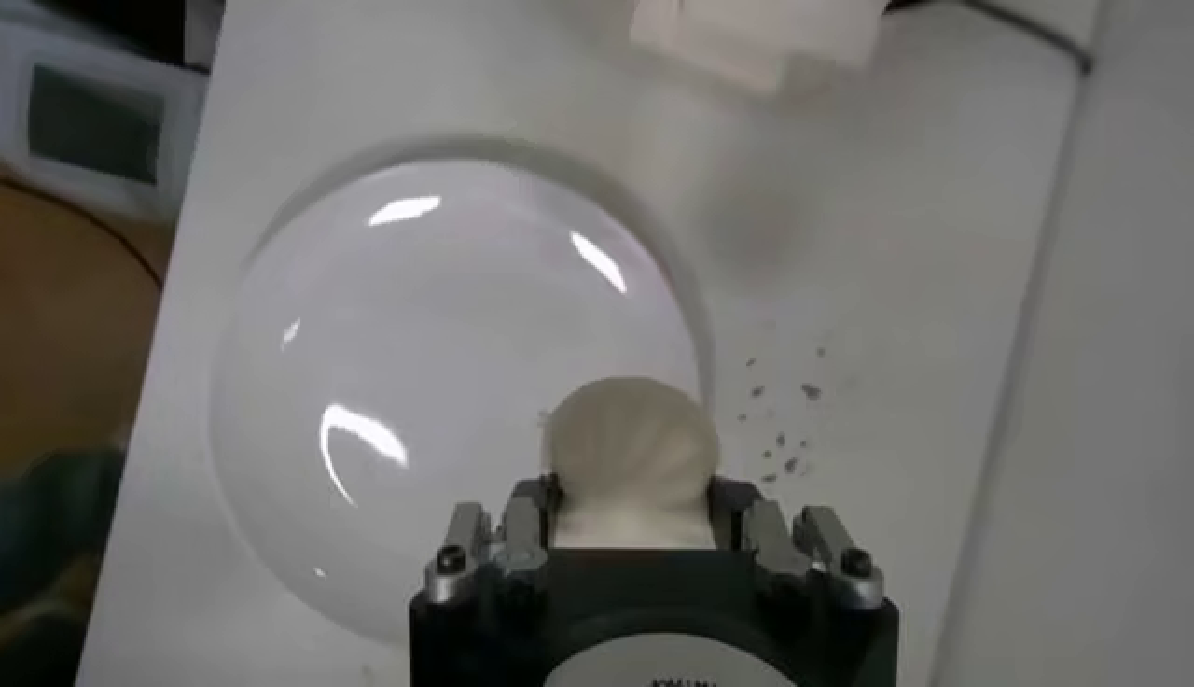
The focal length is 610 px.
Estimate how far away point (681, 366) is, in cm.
41.5
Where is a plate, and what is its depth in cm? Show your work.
Pixel: (454, 292)
Edge pixels: (235, 523), (610, 214)
Span in the image = √((610 - 235)² + (523 - 214)²) = 486 px
True span ≈ 30.8 cm
Distance from the camera = focal length × true span / span in the image = 610 × 30.8 / 486 = 38.7 cm
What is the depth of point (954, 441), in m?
0.465
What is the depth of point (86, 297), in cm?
107.9
